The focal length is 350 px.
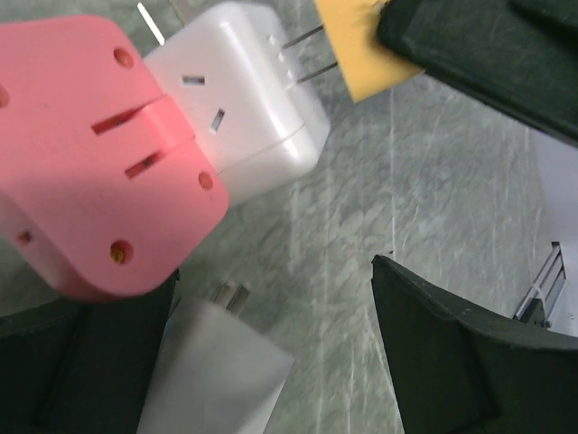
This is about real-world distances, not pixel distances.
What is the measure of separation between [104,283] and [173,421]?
0.234 feet

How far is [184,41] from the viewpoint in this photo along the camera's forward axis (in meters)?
0.103

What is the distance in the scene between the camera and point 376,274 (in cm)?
14.2

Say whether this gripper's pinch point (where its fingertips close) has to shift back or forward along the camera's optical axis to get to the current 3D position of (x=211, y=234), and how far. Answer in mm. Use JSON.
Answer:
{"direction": "forward", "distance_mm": 21}

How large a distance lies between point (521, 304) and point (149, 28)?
529 millimetres

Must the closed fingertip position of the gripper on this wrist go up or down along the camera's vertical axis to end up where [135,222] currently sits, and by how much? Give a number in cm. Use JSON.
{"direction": "up", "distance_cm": 1.7}

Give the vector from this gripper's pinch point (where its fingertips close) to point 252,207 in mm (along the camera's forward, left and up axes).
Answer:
(38, 13, 24)

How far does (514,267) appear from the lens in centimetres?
46.1

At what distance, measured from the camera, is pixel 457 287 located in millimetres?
342

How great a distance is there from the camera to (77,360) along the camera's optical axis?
8.0cm

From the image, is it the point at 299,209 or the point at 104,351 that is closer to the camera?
the point at 104,351

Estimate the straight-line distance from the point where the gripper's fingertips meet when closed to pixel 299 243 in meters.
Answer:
0.060

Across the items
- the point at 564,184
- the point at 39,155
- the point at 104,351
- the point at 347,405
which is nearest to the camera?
the point at 39,155

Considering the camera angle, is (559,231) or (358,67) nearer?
(358,67)

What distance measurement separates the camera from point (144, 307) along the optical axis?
0.384 feet

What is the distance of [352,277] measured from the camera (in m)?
0.237

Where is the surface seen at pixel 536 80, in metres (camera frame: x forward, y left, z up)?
(0.099, -0.070, 0.039)

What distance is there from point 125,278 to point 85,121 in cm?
3.7

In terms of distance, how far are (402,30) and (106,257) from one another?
98 millimetres

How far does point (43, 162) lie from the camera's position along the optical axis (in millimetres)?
71

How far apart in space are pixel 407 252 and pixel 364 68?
204 millimetres

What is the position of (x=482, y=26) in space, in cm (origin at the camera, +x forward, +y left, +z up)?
(9.7, -5.4, 5.3)

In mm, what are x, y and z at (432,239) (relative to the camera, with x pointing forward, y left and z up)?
(316, -129, -18)

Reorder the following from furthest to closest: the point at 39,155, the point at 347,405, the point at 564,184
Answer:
the point at 564,184 > the point at 347,405 > the point at 39,155

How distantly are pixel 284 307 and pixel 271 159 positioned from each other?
0.108 meters

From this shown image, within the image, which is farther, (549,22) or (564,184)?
(564,184)

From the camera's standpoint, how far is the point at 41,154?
71 mm
